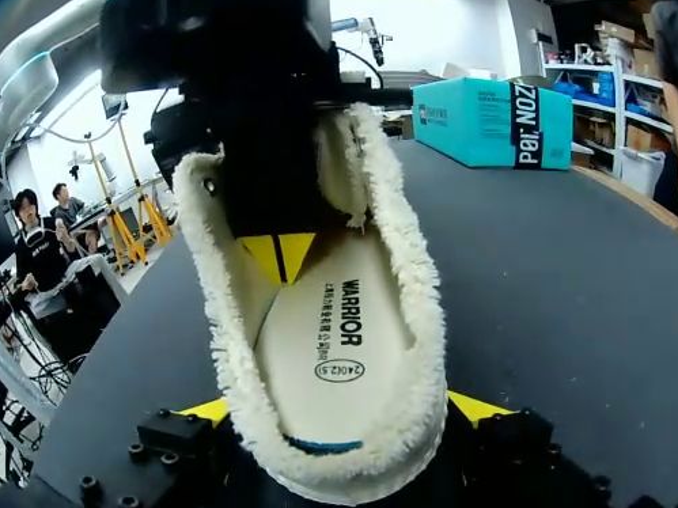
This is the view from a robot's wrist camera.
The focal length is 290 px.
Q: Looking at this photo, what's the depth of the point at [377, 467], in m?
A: I'd estimate 0.052 m.
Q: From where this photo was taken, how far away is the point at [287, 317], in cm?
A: Close to 11.6 cm.
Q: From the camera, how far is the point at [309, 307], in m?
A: About 0.120 m from the camera.
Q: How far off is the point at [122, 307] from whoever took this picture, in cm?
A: 21.5 cm from the camera.
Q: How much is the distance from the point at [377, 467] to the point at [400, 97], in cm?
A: About 13.6 cm.
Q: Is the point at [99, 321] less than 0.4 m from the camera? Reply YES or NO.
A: NO
